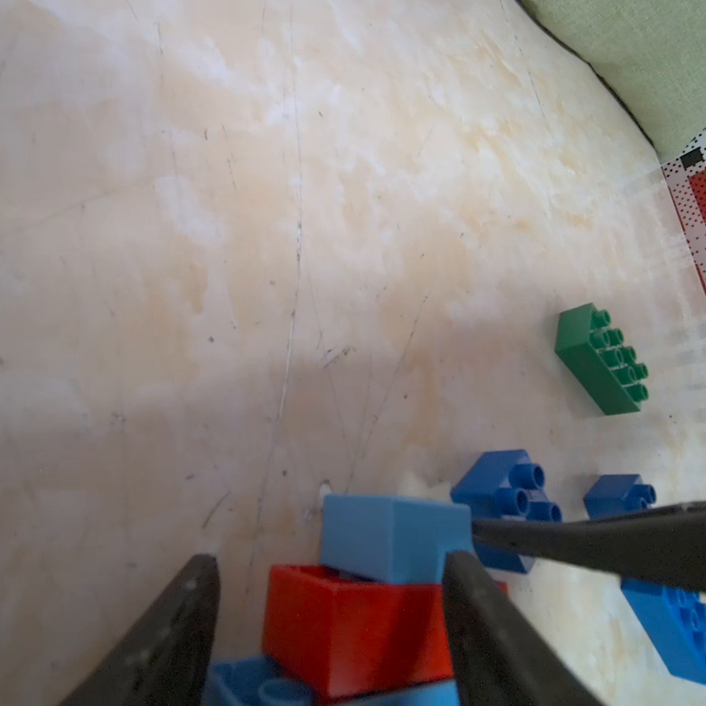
<question>If you want to line up with the green brick seen at (591, 349), is it a left or a right move? Reply in plain English.</question>
<answer>For the green brick seen at (591, 349), it's right.</answer>
<question>How far ahead of the fingertips is the green brick seen at (591, 349), measured along the gripper's pointing direction? Reply in plain English.</question>
<answer>That'd be 13.8 cm.</answer>
